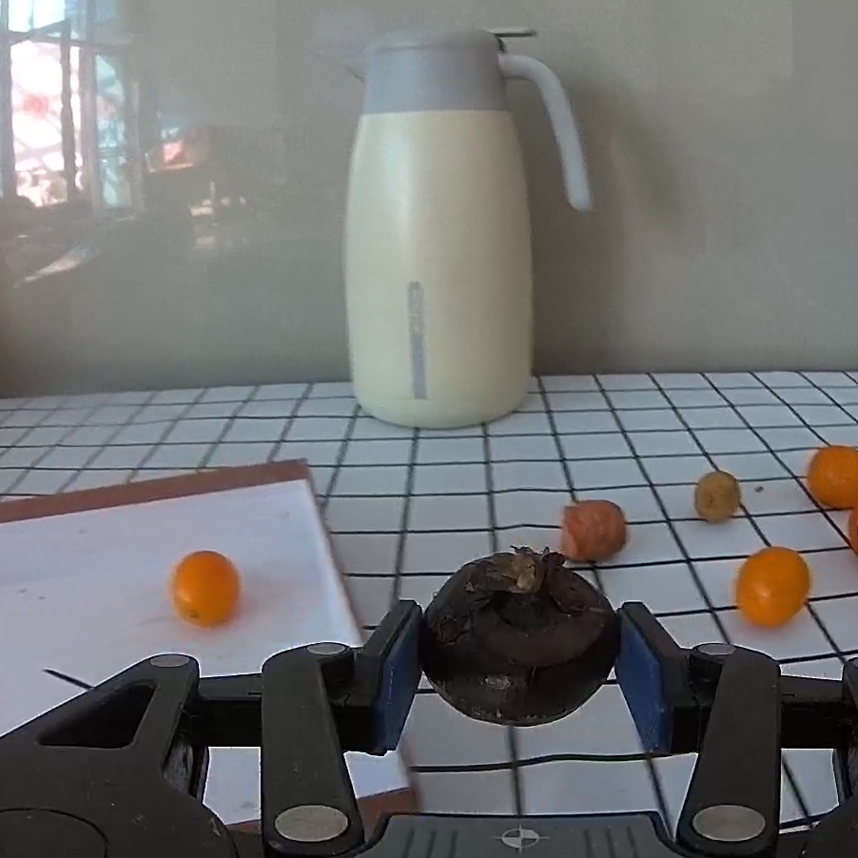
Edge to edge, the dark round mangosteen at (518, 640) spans 3.7cm.
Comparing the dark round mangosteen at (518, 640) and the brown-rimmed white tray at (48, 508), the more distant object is the brown-rimmed white tray.
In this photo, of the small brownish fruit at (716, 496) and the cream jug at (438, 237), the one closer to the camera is the small brownish fruit.
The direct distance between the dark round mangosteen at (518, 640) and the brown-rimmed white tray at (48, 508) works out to 28.1cm.
